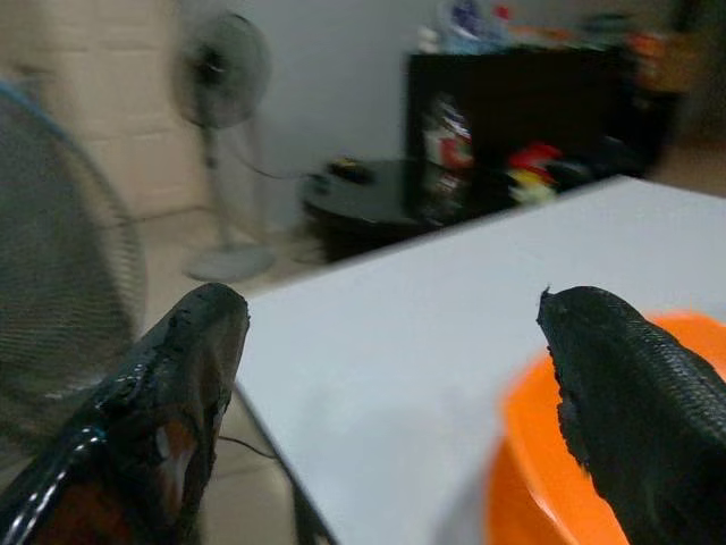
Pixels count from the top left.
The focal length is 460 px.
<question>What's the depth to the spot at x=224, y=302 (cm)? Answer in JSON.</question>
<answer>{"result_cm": 9.1}</answer>
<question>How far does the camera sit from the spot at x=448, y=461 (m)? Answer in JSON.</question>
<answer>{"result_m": 0.263}</answer>
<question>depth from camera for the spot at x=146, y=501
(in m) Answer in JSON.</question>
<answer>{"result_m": 0.061}</answer>
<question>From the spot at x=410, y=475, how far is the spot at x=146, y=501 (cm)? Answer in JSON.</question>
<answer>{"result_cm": 22.1}</answer>
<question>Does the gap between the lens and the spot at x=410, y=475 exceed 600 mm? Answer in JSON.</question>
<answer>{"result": false}</answer>
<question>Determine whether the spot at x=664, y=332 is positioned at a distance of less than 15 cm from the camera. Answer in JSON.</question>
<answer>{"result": true}</answer>
